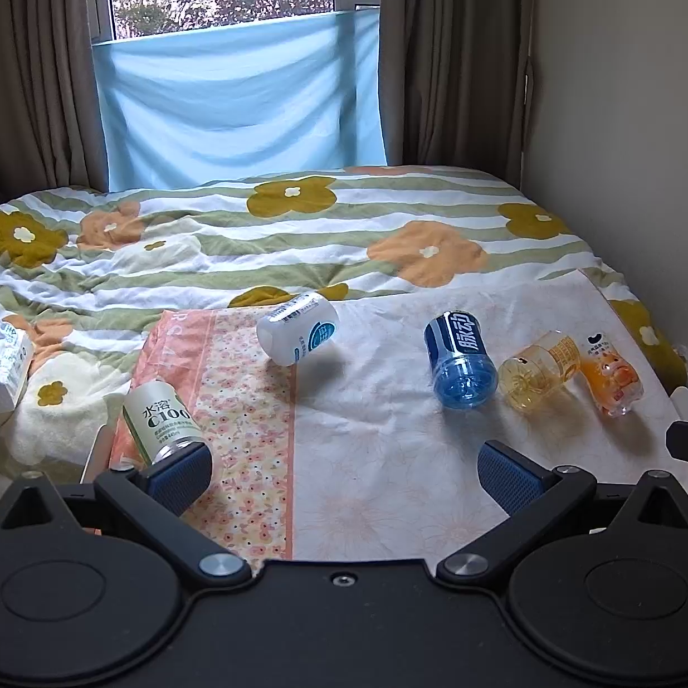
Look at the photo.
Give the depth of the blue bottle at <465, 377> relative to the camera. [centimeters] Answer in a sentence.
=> The distance from the camera to the blue bottle at <465, 377> is 38.0 centimeters.
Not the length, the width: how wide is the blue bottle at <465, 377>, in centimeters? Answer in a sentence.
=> A grasp on the blue bottle at <465, 377> requires a jaw opening of about 5.6 centimeters.
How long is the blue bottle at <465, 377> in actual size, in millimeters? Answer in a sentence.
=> In real life, the blue bottle at <465, 377> is about 100 millimeters long.
